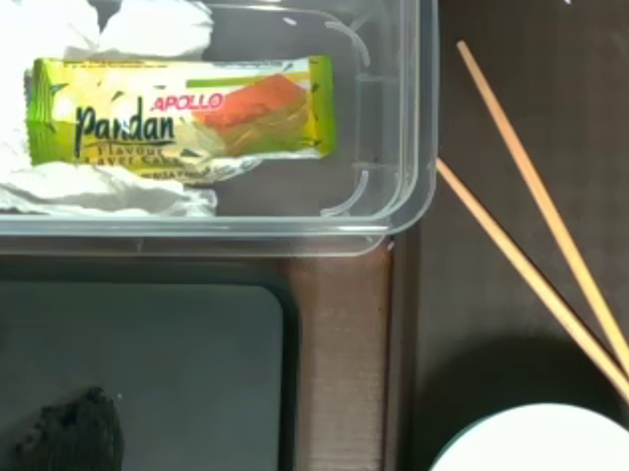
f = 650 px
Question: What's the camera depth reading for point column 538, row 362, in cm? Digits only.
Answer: 31.6

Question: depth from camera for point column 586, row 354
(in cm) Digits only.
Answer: 31.6

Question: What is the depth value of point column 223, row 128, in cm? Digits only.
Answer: 29.9

